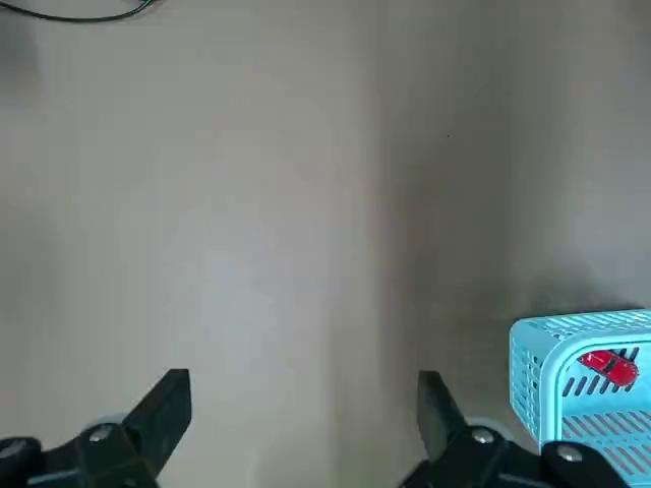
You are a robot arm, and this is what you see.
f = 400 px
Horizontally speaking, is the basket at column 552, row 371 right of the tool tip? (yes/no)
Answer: yes
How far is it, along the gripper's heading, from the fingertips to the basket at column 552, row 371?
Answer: approximately 31.4 cm
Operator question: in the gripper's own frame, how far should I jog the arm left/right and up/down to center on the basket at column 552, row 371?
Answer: 28.0 cm right and 14.0 cm down
